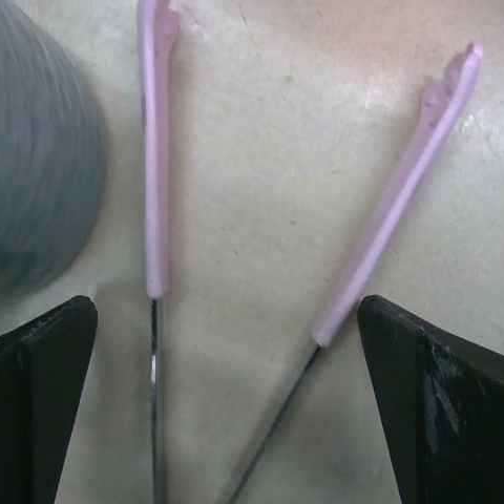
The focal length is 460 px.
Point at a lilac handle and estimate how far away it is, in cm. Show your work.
Pixel: (446, 95)
Edge pixels: (321, 346), (473, 42)
Span in pixels = sqrt((473 - 321)**2 + (346 - 42)**2) = 340 px
Actual span ~ 11.1 cm
Depth = focal length * actual span / span in pixels = 460 * 11.1 / 340 = 15.0 cm
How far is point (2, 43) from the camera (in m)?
0.096
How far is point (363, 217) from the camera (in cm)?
15.2
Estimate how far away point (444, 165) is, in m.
0.150
